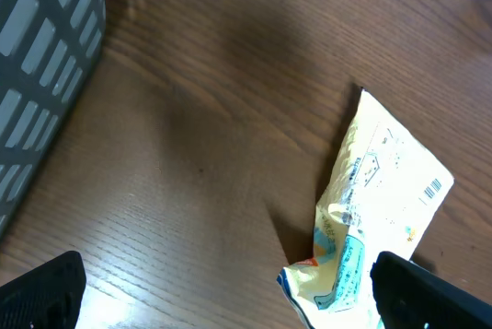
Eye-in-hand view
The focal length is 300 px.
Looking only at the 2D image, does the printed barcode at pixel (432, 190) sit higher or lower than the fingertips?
Higher.
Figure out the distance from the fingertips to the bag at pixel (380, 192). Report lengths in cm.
19
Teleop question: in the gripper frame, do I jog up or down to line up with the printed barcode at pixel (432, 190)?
down
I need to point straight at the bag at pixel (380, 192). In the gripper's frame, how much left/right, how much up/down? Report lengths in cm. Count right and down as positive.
(13, 6)
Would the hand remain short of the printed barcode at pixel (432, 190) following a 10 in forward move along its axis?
No.
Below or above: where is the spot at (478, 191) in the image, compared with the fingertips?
Above.
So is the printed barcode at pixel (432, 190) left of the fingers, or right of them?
right
